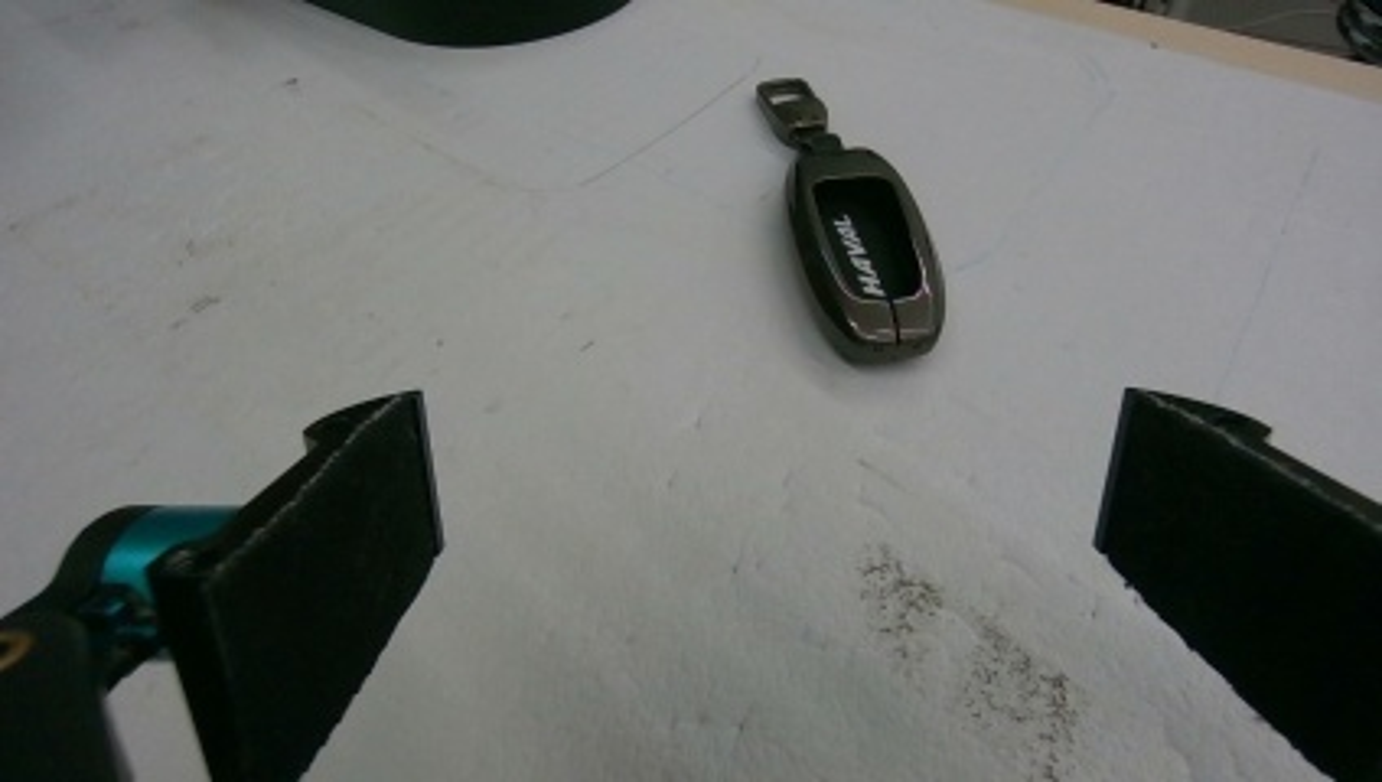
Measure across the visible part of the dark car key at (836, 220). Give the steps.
Actual size ≈ 3.7 cm
Endpoints: (796, 234), (910, 196)
Size in the image = √((910 − 796)² + (234 − 196)²) = 120 px
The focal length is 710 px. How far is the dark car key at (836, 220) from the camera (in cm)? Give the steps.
Distance from the camera = focal length × actual size ÷ size in the image = 710 × 3.7 ÷ 120 = 21.9 cm
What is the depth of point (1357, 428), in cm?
17.7
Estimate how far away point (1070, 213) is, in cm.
23.5
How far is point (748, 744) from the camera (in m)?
0.137
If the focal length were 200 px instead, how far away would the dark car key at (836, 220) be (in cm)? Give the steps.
Distance from the camera = focal length × actual size ÷ size in the image = 200 × 3.7 ÷ 120 = 6.2 cm
